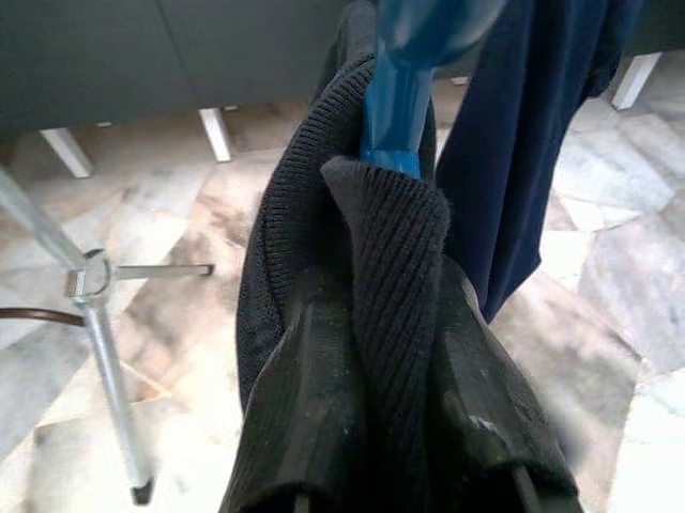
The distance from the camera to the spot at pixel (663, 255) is 87cm.
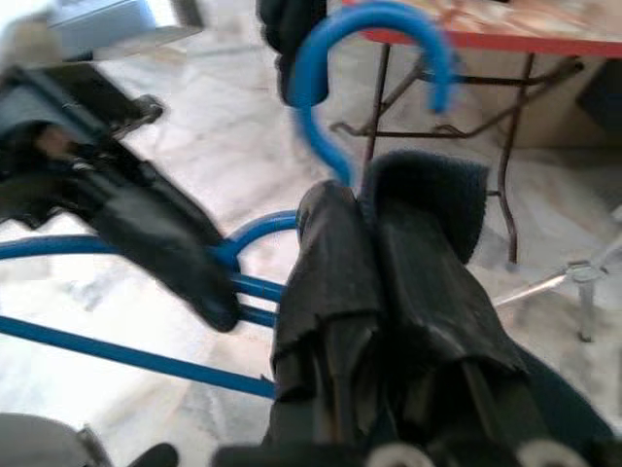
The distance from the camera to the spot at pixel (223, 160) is 114cm.
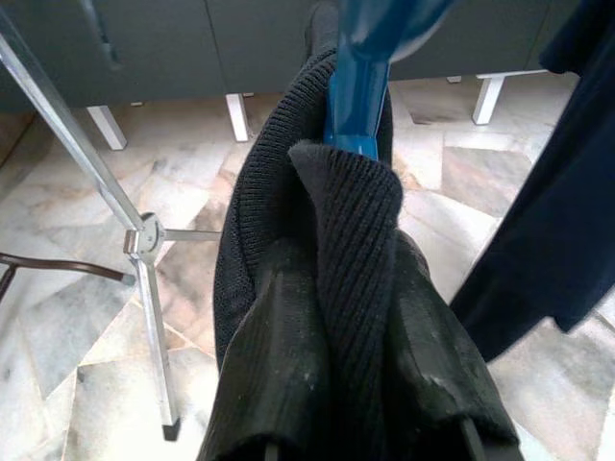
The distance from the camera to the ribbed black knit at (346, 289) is 6cm.
